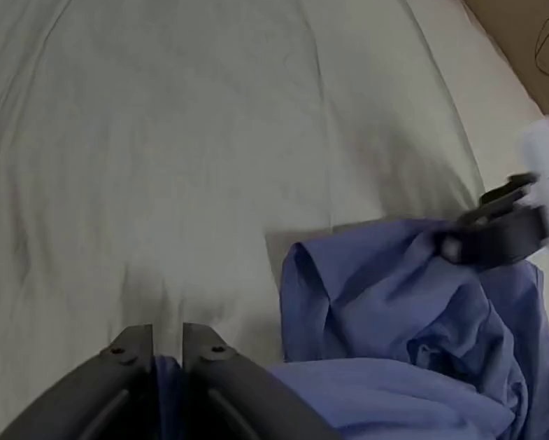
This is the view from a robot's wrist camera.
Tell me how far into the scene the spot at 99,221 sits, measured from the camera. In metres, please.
0.24 m
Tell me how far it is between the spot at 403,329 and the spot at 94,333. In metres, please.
0.20 m
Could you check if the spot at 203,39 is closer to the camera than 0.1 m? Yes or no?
no
